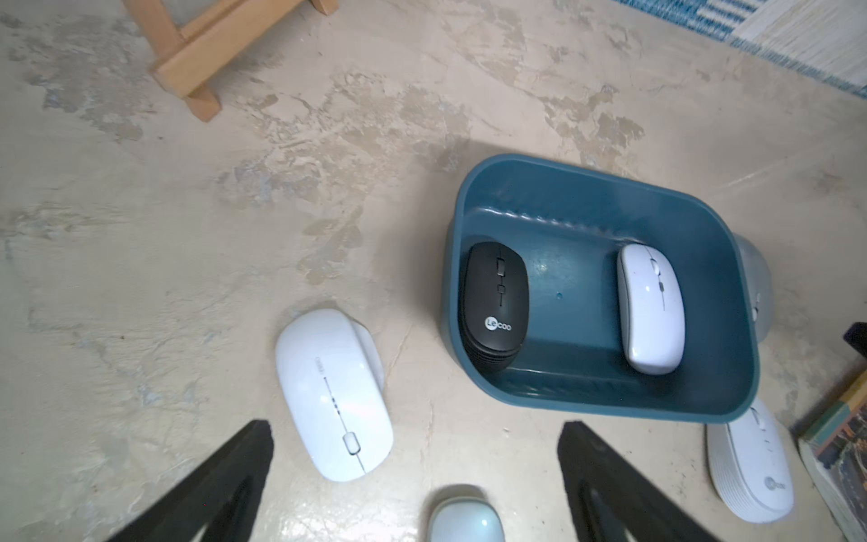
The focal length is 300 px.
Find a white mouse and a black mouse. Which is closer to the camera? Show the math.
White mouse: pixel (329, 366), depth ≈ 19.8 cm
Black mouse: pixel (495, 288), depth ≈ 23.4 cm
Compare the depths: 19.8 < 23.4
Closer to the camera: white mouse
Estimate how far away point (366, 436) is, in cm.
19.8
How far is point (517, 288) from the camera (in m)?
0.241
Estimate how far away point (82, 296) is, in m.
0.205
